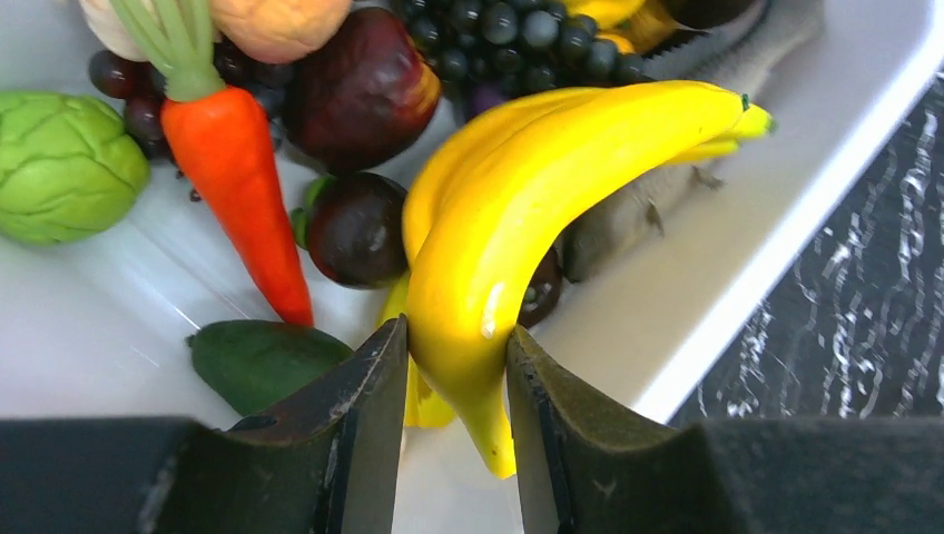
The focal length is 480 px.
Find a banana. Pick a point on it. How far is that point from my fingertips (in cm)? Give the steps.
Where the fingertips would meet: pixel (457, 332), depth ≈ 14.9 cm
Banana: pixel (598, 141), depth ≈ 14.1 cm
Ahead = object depth − fingertip depth = 14.1 − 14.9 = -0.8 cm
Right of the fingertips ≈ 4.2 cm
Down from the fingertips ≈ -5.7 cm
Total distance = √(ahead² + right² + down²) = √((-0.8)² + 4.2² + (-5.7)²) = 7.1 cm
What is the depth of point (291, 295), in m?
0.259
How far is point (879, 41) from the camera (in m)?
0.242
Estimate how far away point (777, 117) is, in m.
0.268
